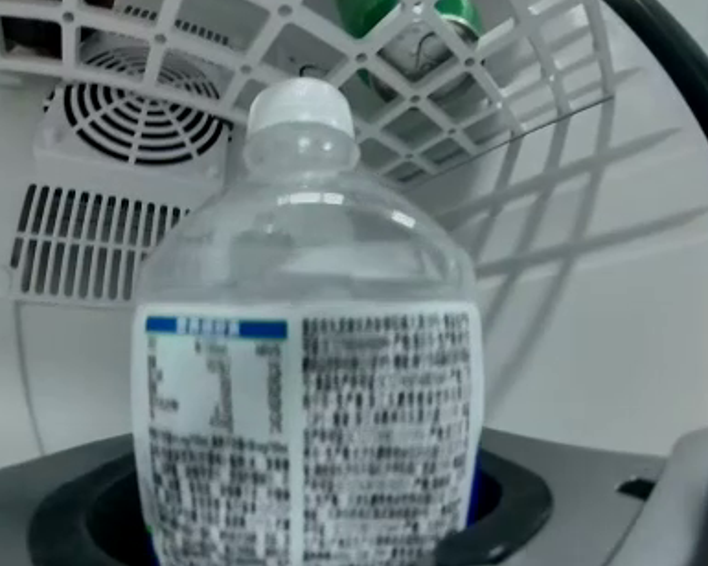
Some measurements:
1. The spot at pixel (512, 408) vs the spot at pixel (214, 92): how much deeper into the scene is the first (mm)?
21 mm
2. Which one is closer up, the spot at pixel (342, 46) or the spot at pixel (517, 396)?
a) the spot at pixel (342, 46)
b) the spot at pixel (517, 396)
a
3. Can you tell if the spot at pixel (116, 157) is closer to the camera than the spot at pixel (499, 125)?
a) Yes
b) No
a
